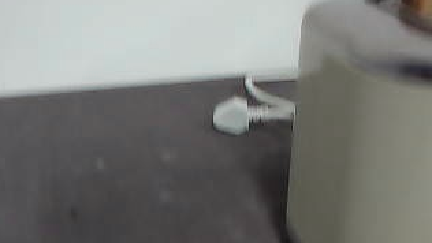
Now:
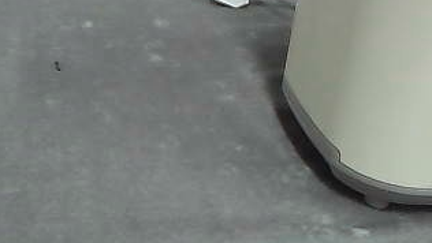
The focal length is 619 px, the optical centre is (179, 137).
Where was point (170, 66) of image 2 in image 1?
[179, 205]
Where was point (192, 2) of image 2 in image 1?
[196, 130]
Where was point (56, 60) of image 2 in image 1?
[73, 208]
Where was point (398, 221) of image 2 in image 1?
out of view
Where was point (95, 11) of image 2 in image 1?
[106, 150]
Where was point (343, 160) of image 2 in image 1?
out of view
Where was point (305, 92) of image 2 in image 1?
[307, 236]
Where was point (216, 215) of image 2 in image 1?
out of view
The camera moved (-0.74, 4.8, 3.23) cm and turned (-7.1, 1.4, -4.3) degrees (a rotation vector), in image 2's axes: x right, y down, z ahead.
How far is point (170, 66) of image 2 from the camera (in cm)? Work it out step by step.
In image 1: (179, 205)
Lens distortion: small
With the camera's turn undone = (179, 205) rotated by (7.1, -1.4, 4.3) degrees = (162, 127)
Shift in y = 127 - 66 = 61 px
Pixels from centre = 127 - 137 = -10 px
Depth = (focal length * move down - pixels from centre * move ahead) / shift = (619 * 4.8 - (-10) * 3.23) / 61 = (2971.2 - (-32.3)) / 61 = 3003.5 / 61 = 49.2 cm
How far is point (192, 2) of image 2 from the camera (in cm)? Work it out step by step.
In image 1: (196, 130)
Lens distortion: small
With the camera's turn undone = (196, 130) rotated by (7.1, -1.4, 4.3) degrees = (184, 54)
Shift in y = 54 - 2 = 52 px
Pixels from centre = 54 - 137 = -83 px
Depth = (focal length * move down - pixels from centre * move ahead) / shift = (619 * 4.8 - (-83) * 3.23) / 52 = (2971.2 - (-268.09)) / 52 = 3239.29 / 52 = 62.3 cm
